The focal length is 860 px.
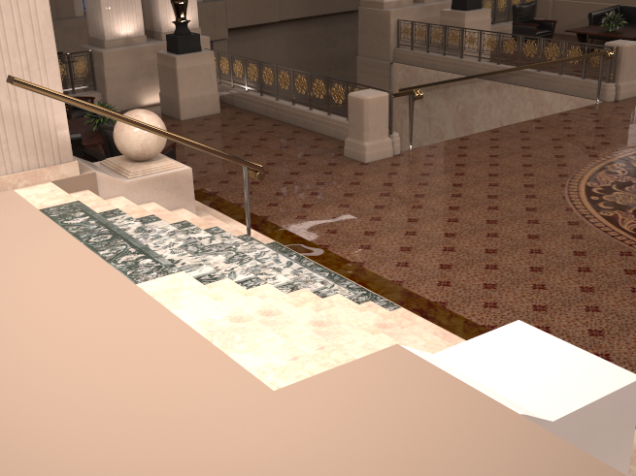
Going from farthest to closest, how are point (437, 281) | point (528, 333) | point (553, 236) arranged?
point (553, 236), point (437, 281), point (528, 333)

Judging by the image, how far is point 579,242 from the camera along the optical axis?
8191 mm

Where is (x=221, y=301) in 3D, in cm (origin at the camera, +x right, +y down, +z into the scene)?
(-56, 37, 496)

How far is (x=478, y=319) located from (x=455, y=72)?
9.81 meters

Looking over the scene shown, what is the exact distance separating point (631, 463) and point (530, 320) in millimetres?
2061

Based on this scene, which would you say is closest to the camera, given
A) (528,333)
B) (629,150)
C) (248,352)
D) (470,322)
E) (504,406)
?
(504,406)

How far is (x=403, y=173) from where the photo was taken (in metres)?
10.4

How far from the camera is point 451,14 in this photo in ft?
53.9

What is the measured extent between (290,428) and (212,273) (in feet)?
6.97

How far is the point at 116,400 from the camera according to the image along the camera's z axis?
3962 millimetres

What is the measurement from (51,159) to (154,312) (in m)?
2.97

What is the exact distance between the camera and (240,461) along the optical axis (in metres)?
3.50

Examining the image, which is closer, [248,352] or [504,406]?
[504,406]

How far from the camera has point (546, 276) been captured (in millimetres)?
7490

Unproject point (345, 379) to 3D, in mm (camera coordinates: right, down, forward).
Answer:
(131, 685, 4105)

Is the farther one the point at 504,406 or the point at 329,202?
the point at 329,202

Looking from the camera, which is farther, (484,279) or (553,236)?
(553,236)

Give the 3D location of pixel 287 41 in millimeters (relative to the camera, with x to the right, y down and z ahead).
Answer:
(-856, -5453, 24238)

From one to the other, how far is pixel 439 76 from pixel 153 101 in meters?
5.31

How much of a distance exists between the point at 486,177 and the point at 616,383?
5988 millimetres

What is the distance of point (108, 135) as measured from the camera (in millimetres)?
9586

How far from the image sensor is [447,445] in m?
3.58

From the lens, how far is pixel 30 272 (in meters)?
5.43
